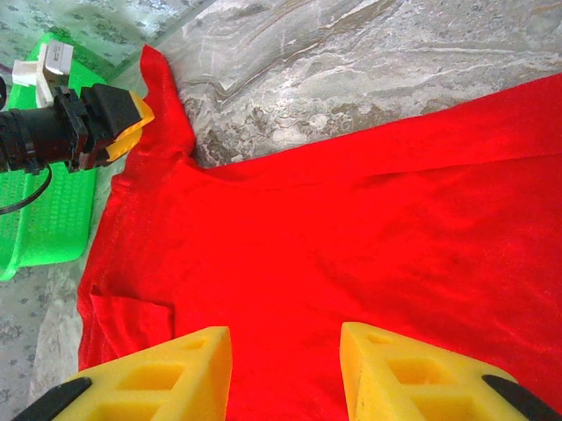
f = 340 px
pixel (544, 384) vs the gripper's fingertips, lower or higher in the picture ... lower
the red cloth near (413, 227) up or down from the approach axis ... down
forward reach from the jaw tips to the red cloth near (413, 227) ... 108 mm
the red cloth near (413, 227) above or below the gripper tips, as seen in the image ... above
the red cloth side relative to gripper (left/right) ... right
